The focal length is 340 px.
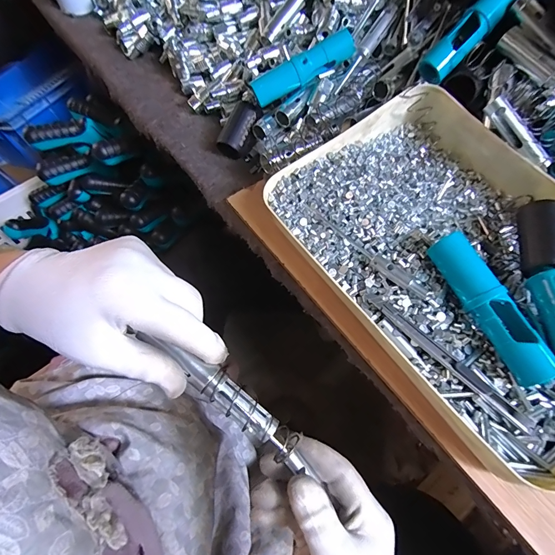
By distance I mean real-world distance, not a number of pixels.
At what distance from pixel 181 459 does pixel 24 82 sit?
3.774ft

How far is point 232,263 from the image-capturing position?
64.7 centimetres

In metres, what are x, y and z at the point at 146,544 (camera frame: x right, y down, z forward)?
(-0.093, 0.188, 0.242)

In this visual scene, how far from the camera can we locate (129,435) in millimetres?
328

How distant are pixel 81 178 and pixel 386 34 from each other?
0.59 m

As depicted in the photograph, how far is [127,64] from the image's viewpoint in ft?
1.79

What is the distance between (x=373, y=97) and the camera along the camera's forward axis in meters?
0.39

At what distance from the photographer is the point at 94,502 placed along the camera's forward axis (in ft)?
0.65

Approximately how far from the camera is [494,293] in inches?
9.75

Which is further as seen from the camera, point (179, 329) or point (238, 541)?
point (238, 541)

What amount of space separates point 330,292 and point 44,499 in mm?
240

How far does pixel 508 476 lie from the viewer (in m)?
0.23

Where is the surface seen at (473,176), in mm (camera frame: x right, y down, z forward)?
(204, -105, 357)

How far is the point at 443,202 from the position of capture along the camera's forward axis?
1.131 ft

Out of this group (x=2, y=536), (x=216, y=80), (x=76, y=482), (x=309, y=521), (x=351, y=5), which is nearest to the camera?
(x=2, y=536)

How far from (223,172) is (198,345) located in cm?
25.3

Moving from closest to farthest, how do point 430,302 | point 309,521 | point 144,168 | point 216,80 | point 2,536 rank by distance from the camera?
point 2,536 < point 309,521 < point 430,302 < point 216,80 < point 144,168

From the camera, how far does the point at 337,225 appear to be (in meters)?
0.31

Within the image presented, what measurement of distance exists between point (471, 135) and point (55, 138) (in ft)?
2.17

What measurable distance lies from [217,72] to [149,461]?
0.48 metres

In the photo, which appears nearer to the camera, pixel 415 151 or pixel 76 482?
pixel 76 482

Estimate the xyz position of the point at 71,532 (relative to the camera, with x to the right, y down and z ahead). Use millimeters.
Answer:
(-103, 127, 171)

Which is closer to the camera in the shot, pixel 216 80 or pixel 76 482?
pixel 76 482
